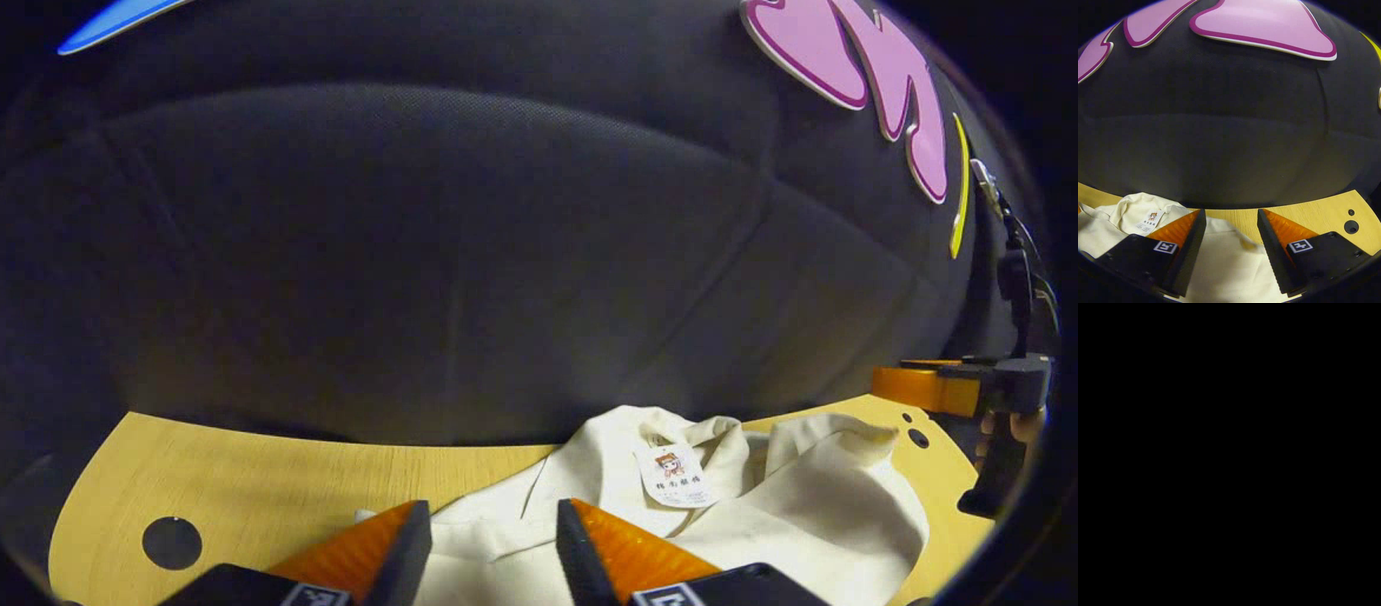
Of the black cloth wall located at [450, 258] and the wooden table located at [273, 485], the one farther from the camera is the wooden table.
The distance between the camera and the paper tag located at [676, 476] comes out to 25 centimetres.
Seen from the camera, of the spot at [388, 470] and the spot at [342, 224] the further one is the spot at [388, 470].
